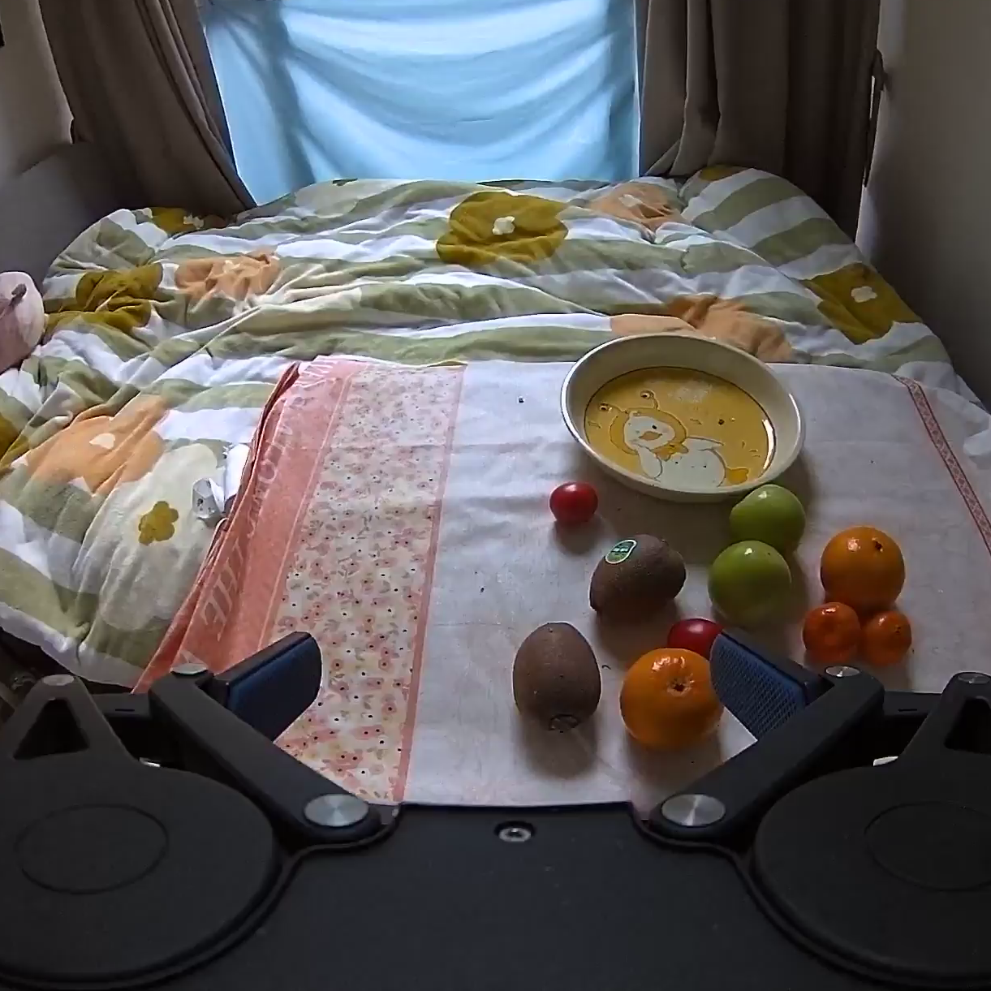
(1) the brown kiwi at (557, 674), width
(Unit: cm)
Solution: It measures about 4.9cm.
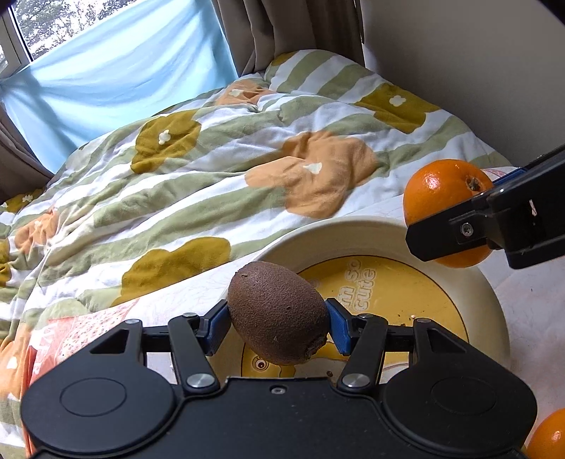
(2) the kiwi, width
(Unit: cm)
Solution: It measures about 6.0cm.
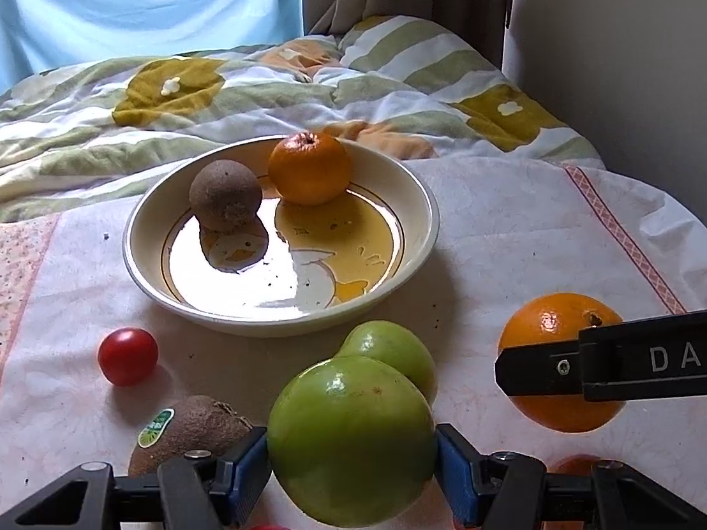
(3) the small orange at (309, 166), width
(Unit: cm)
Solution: It measures about 5.6cm.
